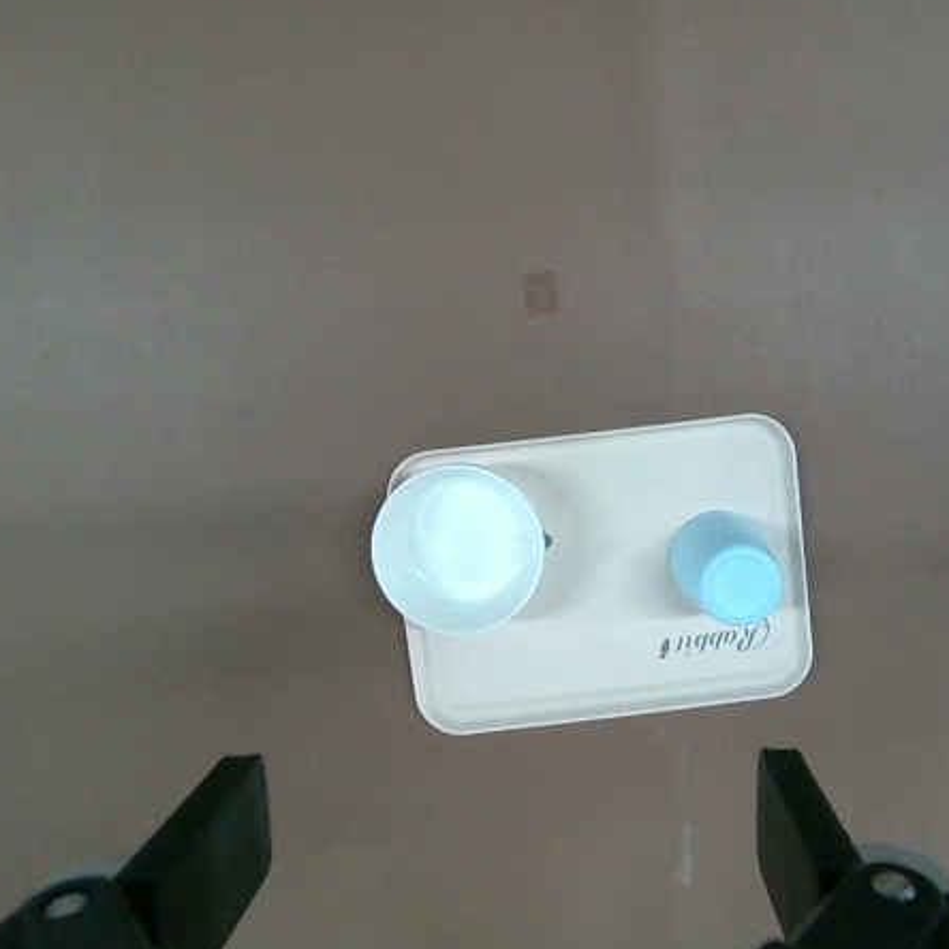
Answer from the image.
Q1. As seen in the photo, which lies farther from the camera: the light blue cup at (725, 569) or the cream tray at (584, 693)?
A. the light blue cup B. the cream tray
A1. B. the cream tray

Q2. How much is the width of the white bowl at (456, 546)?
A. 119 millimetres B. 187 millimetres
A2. A. 119 millimetres

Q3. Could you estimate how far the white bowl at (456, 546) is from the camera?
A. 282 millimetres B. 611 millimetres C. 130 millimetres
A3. B. 611 millimetres

